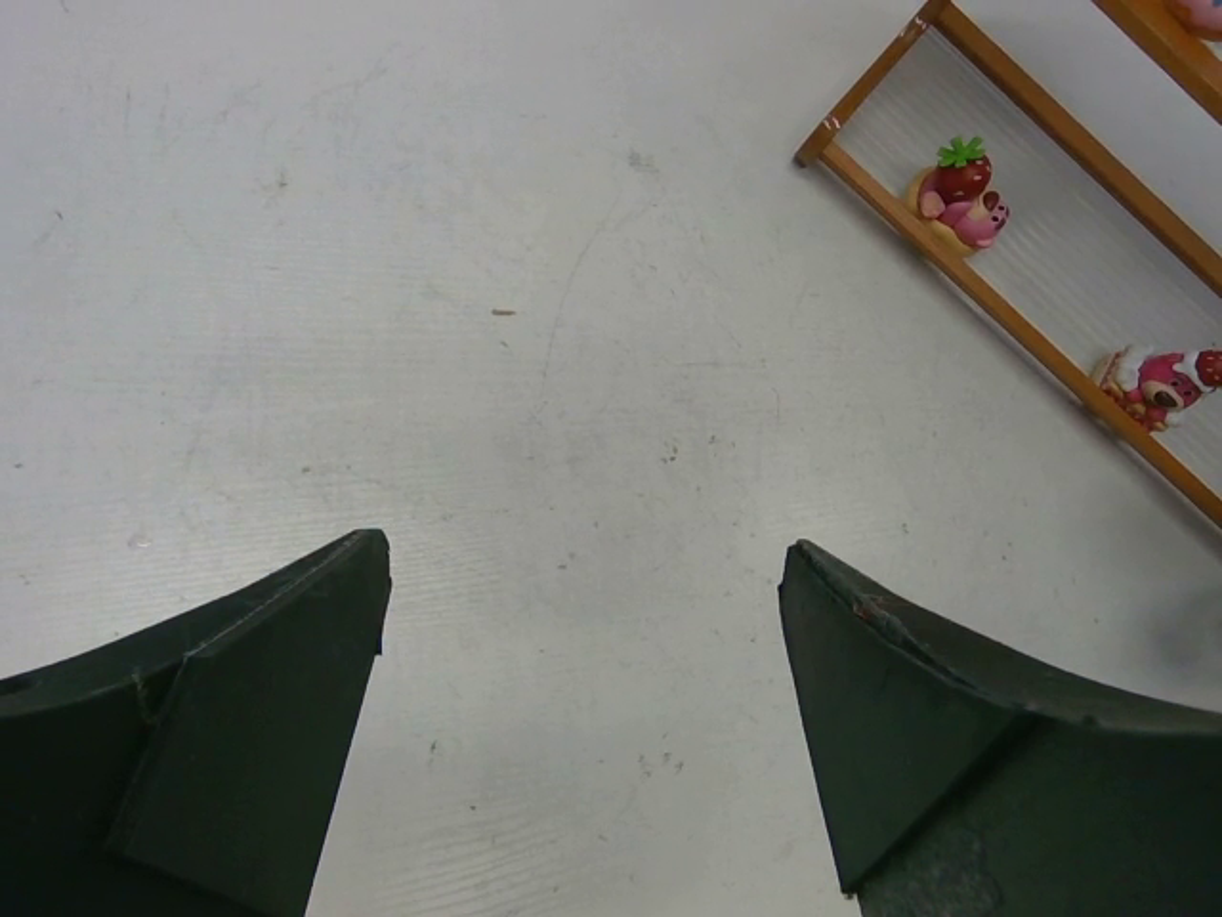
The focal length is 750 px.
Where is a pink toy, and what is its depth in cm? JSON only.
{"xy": [1152, 386], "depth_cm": 44.4}
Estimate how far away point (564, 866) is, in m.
0.325
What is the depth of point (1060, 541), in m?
0.446
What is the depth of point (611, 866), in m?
0.330
